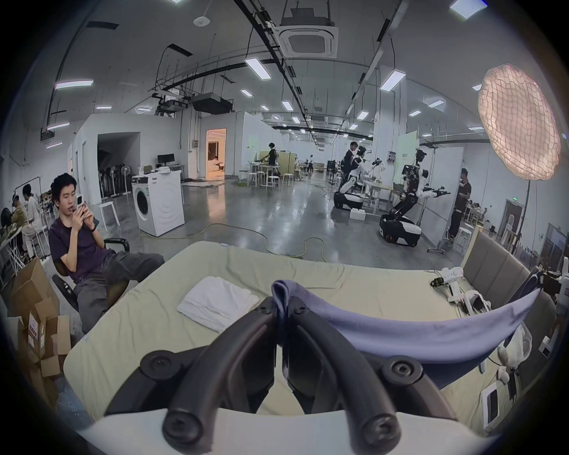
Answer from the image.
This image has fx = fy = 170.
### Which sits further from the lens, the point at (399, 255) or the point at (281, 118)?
the point at (281, 118)

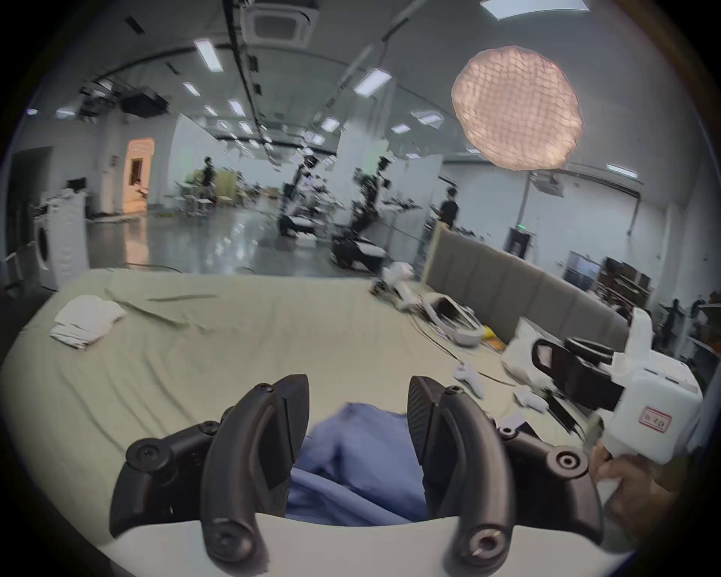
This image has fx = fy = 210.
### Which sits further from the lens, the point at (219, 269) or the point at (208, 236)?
the point at (208, 236)

